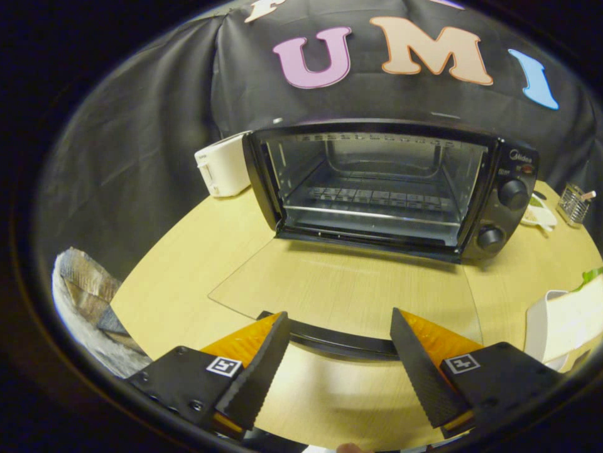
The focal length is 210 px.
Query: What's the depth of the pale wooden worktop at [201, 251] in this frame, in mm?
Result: about 366 mm
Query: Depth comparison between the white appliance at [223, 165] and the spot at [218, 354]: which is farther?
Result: the white appliance at [223, 165]
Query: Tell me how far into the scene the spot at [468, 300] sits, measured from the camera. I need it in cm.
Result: about 16.4 cm
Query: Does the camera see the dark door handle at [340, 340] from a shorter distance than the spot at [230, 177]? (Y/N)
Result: Y
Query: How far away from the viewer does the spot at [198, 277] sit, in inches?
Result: about 12.2 in
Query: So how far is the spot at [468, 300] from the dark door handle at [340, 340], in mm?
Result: about 161 mm
